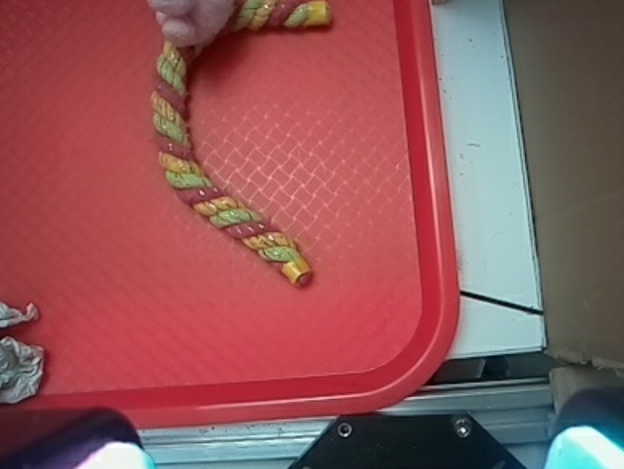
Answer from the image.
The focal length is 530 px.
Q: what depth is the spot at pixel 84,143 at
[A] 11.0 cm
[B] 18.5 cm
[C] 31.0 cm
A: [C]
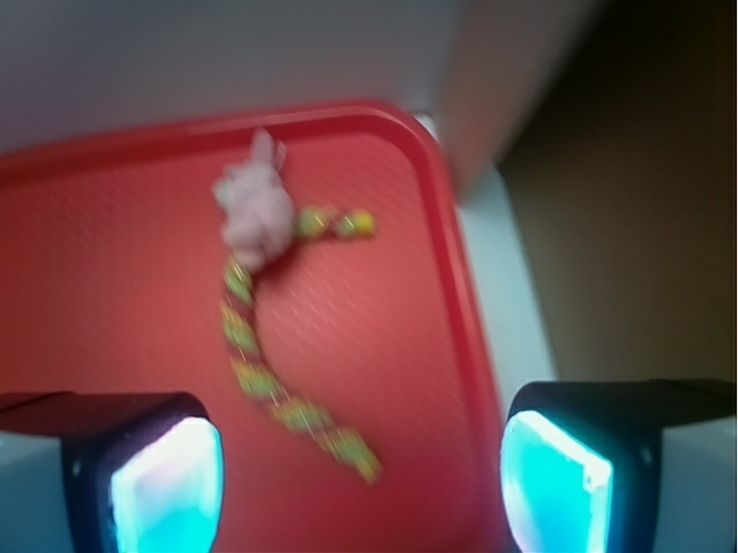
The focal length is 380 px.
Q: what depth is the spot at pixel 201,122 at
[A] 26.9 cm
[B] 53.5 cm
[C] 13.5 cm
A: [A]
